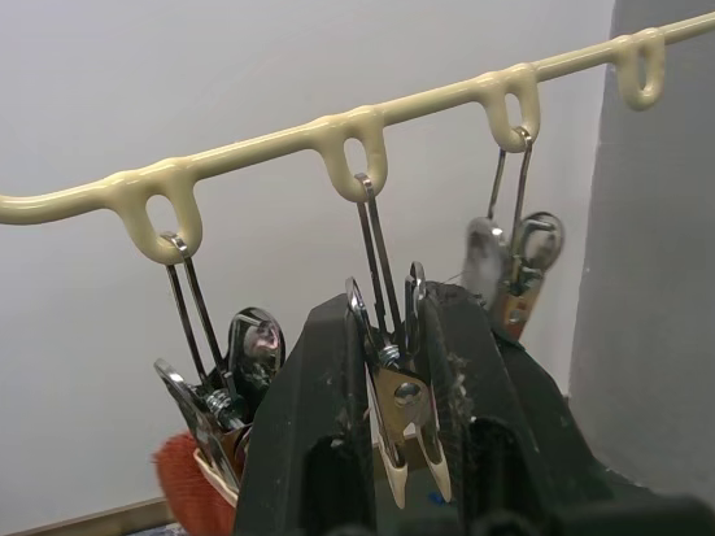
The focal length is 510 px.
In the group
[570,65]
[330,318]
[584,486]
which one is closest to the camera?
[584,486]

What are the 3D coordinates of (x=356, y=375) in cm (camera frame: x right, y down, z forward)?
(0.0, 1.6, 7.6)

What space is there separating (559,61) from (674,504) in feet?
0.37

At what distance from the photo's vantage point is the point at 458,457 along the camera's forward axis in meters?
0.07

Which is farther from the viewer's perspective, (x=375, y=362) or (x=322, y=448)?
(x=375, y=362)

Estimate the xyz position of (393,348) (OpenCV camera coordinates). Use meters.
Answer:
(0.008, 0.017, 0.106)

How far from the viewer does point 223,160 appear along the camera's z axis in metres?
0.10

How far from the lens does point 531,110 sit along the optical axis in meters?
0.14

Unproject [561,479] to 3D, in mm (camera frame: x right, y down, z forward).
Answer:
(24, 25, 60)

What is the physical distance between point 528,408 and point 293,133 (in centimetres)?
7.1

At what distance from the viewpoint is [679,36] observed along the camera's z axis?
0.424ft

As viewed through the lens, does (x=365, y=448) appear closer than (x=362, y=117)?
Yes

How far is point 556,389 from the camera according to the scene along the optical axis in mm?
71

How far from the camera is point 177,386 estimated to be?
0.15 meters

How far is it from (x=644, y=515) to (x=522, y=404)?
0.83 inches

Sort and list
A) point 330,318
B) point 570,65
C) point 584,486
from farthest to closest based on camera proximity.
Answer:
point 570,65
point 330,318
point 584,486

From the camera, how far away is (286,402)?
0.238 ft

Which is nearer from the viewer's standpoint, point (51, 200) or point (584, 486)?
point (584, 486)

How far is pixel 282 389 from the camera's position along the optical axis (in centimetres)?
7.5

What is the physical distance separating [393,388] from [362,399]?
0.04 meters

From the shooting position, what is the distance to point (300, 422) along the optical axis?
6.8cm

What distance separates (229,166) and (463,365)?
2.53 inches

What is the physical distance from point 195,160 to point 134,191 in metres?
0.01
